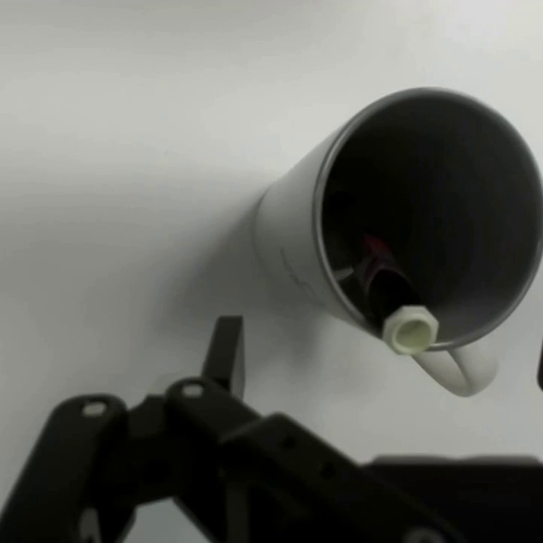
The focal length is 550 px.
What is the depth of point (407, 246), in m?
0.271
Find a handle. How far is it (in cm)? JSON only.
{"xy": [481, 366], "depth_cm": 21.2}
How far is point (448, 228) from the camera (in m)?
0.240
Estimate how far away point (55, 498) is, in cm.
8.5
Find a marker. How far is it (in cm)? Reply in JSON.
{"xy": [391, 293], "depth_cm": 17.6}
